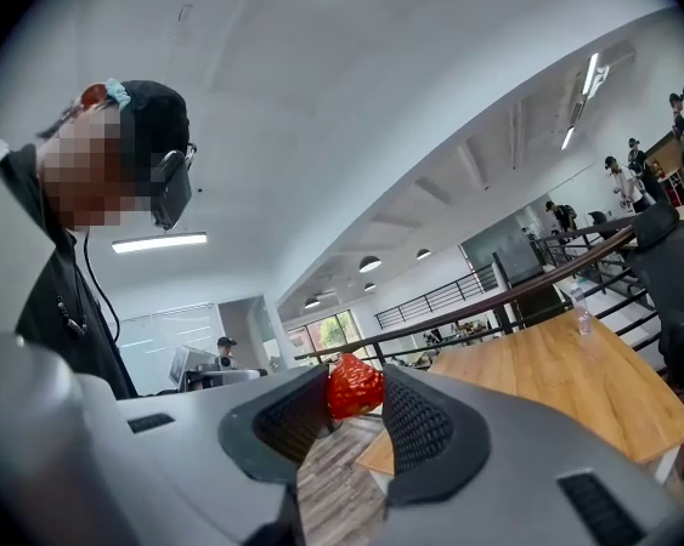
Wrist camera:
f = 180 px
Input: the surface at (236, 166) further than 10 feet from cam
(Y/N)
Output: N.
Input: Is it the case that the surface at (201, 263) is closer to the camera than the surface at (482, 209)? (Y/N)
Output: Y.
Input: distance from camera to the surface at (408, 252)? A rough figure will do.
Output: 21 feet.
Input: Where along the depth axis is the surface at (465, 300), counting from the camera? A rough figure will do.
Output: 17 feet.
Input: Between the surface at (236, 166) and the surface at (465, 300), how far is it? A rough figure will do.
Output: 22 feet.
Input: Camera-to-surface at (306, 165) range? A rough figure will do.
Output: 7 feet.
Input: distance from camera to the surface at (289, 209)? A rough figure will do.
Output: 9 feet.
